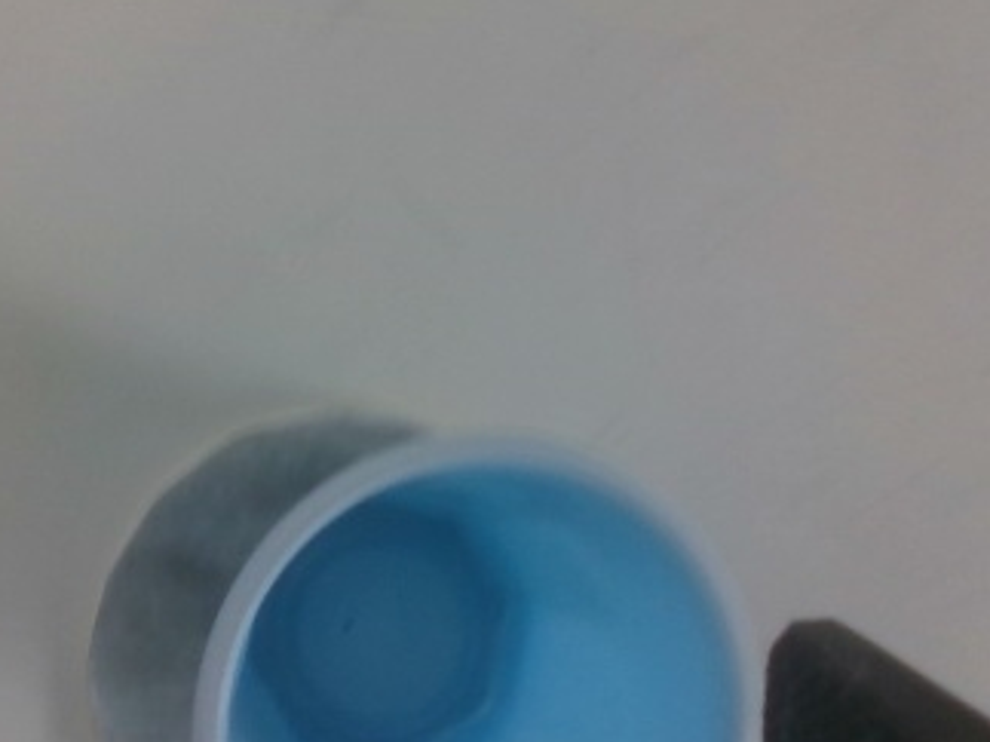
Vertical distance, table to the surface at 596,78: 0.0 centimetres.
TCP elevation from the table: 13.5 centimetres.
